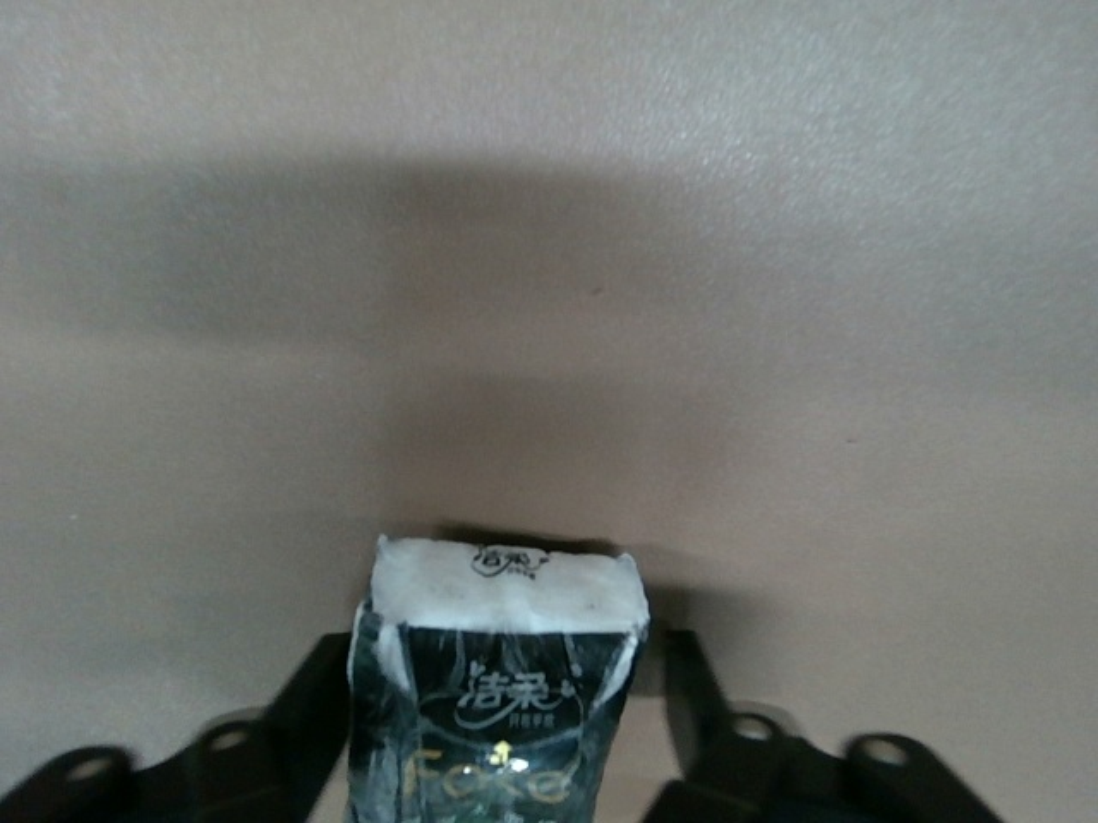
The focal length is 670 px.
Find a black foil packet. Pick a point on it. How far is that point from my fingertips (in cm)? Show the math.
Where the fingertips would meet: pixel (509, 655), depth: about 16.4 cm
Black foil packet: pixel (500, 678), depth: about 10.8 cm
Forward = object depth - fingertip depth = 10.8 - 16.4 = -5.6 cm
Right of the fingertips: about 0.2 cm
Down from the fingertips: about -1.7 cm
Total distance = sqrt(forward^2 + right^2 + down^2) = sqrt((-5.6)^2 + 0.2^2 + (-1.7)^2) = 5.9 cm
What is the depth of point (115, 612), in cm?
15.2
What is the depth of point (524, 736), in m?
0.111
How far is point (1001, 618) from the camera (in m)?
0.145
